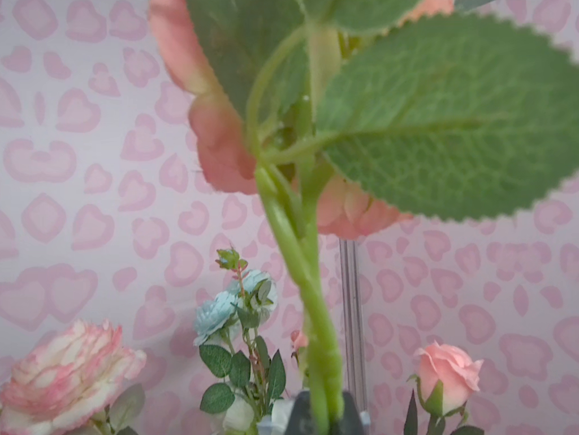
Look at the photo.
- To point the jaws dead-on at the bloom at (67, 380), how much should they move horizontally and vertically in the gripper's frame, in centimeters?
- Left by 13.9cm and down by 8.8cm.
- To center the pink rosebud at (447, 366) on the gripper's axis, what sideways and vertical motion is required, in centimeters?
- Right by 11.2cm and down by 19.8cm.
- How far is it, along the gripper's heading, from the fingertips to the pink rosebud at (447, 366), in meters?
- 0.179m.
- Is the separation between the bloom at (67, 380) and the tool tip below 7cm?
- No.
